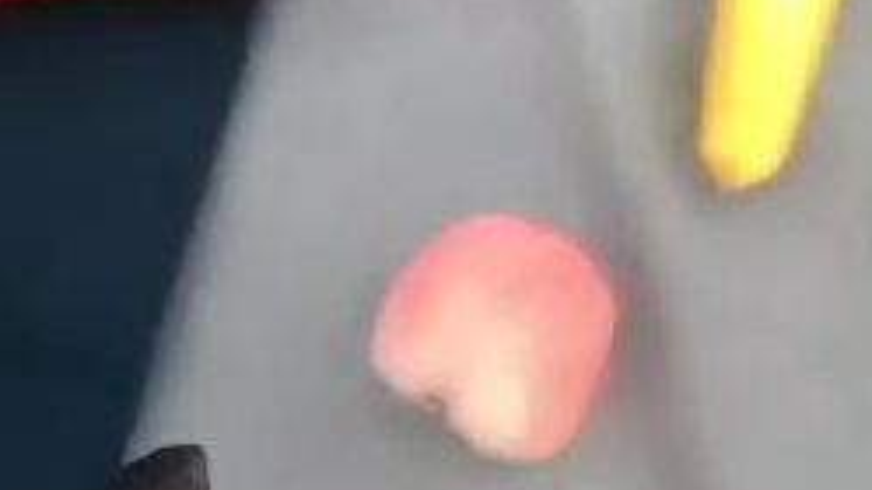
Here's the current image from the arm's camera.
Question: Compared to 6 cm, is the pink fruit near <495, 334> wider?
[A] Yes
[B] No
Answer: B

Question: what is distance of the pink fruit near <495, 334> to the camera
[A] 8.7 cm
[B] 14.9 cm
[C] 5.0 cm
Answer: B

